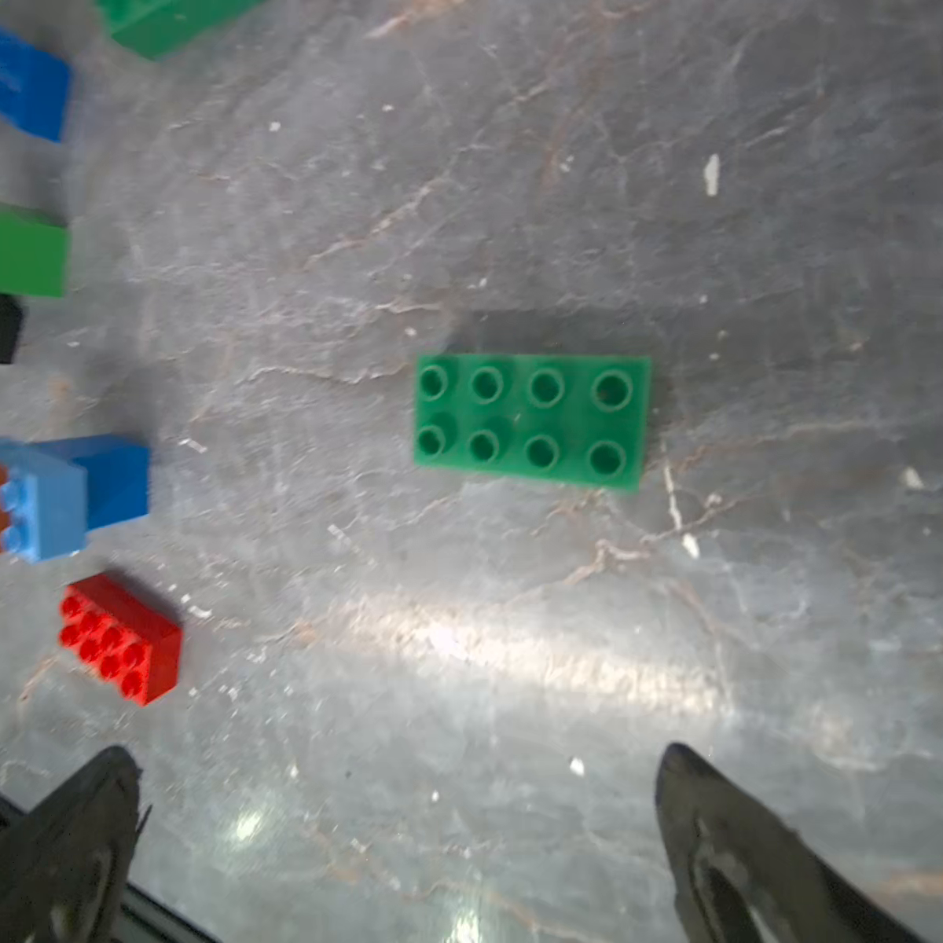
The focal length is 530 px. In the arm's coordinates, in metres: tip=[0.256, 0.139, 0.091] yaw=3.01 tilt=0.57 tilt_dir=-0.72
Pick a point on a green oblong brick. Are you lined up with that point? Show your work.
Green oblong brick: at (532, 422)
Going straight down, the gripper lands at: (527, 597)
Offset right in the picture ≈ 0.004 m
Offset up in the picture ≈ 0.055 m
Picture right, in the arm's axes = (cos(yaw), sin(yaw)) = (cos(3.01), sin(3.01)) = (-0.991, 0.131)
Picture up, in the arm's axes = (-sin(yaw), cos(yaw)) = (-0.131, -0.991)
Move = offset right × picture right + offset up × picture up = 0.004 × (-0.991, 0.131) + 0.055 × (-0.131, -0.991) = (-0.011, -0.054) m
New position = tip + move = (0.256, 0.139) + (-0.011, -0.054) = (0.245, 0.085) m
Distance to move = √((-0.011)² + (-0.054)²) = 0.055 m
Lined up (within 0.02 m)? 0.055 ≥ 0.02, so no
